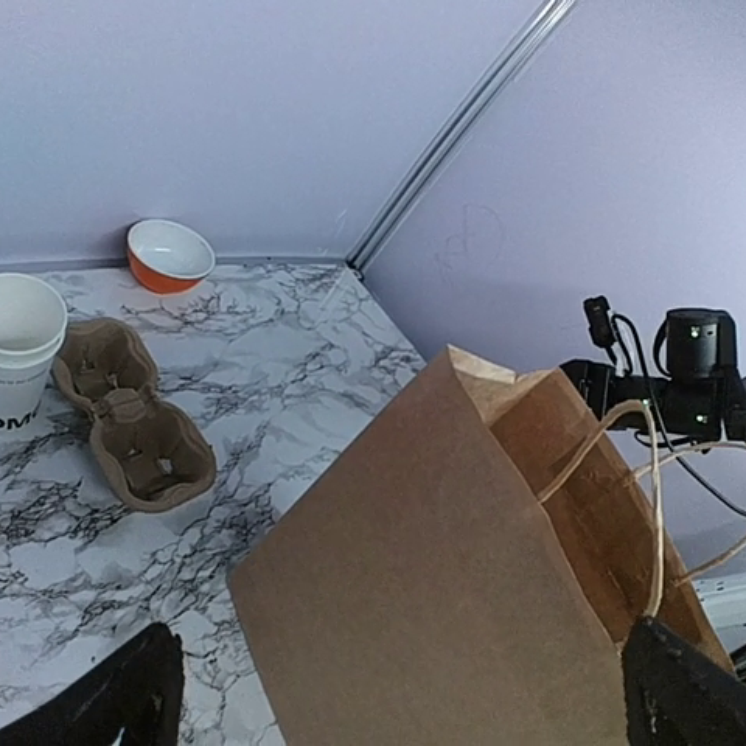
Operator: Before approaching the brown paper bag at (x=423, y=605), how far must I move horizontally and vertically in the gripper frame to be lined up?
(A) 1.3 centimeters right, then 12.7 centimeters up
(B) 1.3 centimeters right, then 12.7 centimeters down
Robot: (B) 1.3 centimeters right, then 12.7 centimeters down
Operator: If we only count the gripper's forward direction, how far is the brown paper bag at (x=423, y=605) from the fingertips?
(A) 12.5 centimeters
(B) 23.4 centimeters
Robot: (A) 12.5 centimeters
